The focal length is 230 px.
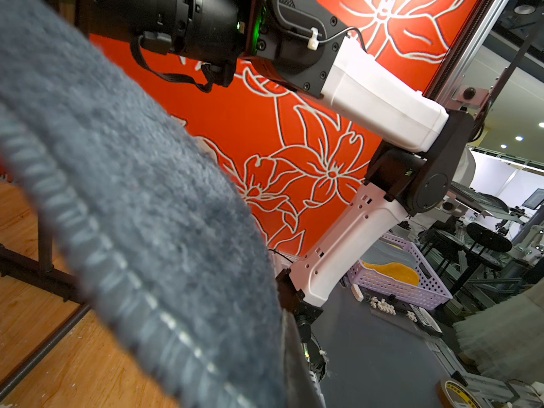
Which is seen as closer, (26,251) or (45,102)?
(45,102)

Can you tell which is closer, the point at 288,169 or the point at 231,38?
the point at 231,38

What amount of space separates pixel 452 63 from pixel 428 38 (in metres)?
0.075

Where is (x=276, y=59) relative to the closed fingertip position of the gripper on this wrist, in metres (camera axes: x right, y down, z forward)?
(0.007, -0.158, 0.087)

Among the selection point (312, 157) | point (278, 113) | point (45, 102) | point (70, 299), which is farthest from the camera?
point (312, 157)

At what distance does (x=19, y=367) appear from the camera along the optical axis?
0.271m

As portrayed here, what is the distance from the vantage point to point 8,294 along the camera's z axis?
33.2 cm

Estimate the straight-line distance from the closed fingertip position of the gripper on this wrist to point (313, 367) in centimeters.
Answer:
42.3

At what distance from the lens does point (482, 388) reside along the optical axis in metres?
0.545

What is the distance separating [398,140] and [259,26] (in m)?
0.193

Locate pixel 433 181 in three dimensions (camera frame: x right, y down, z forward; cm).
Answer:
(20.4, -2.7, 29.8)

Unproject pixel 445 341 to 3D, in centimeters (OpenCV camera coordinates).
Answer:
(48.3, 35.9, 67.0)

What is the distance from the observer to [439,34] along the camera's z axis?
510 millimetres

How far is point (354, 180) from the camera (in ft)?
2.164

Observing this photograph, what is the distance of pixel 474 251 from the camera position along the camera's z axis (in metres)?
1.991

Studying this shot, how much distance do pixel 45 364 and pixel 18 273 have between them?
0.523 feet

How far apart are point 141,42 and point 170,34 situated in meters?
0.018

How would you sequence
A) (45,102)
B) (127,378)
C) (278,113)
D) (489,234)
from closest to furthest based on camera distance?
(45,102), (127,378), (278,113), (489,234)

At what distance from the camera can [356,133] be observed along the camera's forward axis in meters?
0.603

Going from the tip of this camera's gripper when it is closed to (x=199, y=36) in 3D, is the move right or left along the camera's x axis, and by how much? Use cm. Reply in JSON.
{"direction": "left", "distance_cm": 4.5}

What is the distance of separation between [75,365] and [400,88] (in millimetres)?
502

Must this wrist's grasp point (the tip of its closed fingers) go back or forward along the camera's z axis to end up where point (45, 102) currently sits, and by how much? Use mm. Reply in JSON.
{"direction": "back", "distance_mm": 52}

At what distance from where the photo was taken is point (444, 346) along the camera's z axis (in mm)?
636

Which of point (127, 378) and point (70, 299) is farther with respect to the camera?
point (70, 299)

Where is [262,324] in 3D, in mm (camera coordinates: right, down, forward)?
(-3, 35, 71)

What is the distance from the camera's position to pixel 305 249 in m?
0.741

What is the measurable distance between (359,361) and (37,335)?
55.5 centimetres
